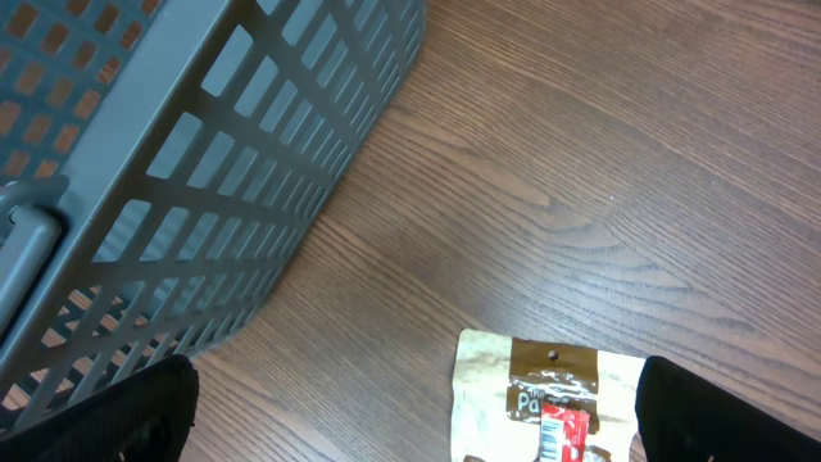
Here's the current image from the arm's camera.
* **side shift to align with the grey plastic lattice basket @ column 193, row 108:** Left by 7 centimetres
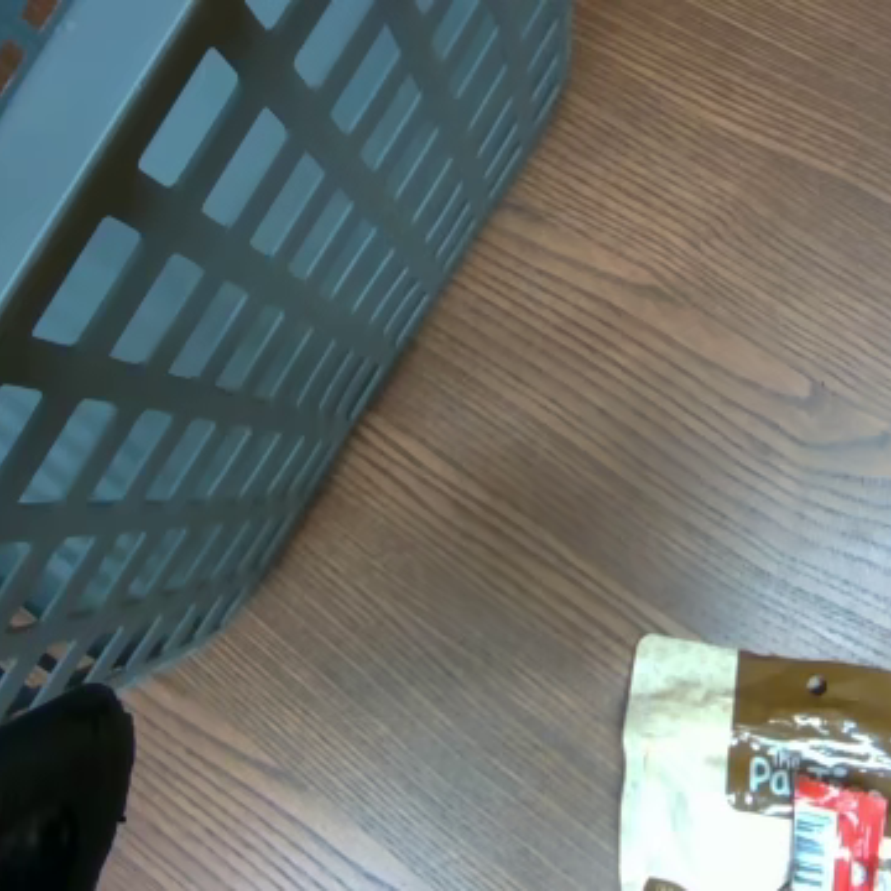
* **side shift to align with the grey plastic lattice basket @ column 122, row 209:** Left by 7 centimetres
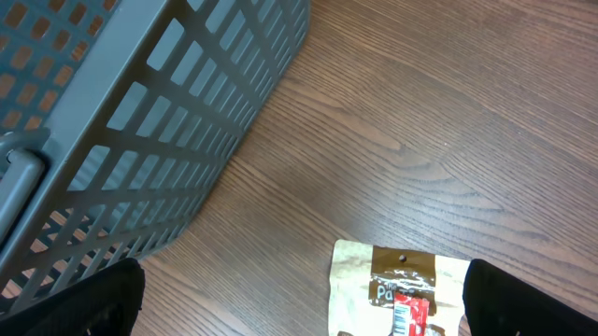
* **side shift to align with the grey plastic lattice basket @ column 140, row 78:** Left by 7 centimetres
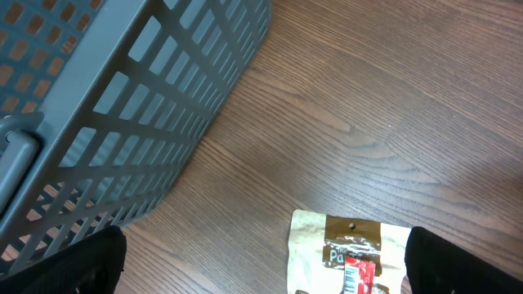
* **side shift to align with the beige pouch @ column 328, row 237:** Right by 8 centimetres
